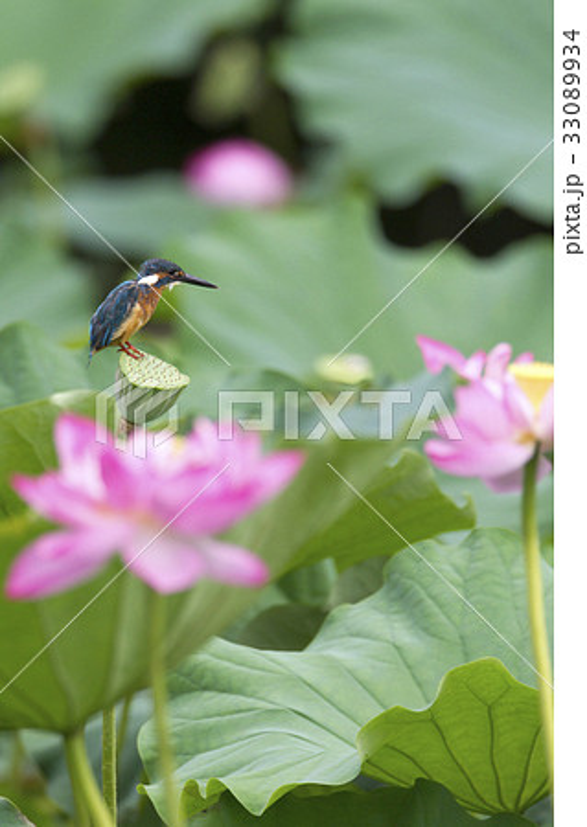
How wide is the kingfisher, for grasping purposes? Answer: 0.04 meters
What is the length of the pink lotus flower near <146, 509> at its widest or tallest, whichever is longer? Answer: 0.22 meters
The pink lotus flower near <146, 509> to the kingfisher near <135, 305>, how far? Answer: 0.34 meters
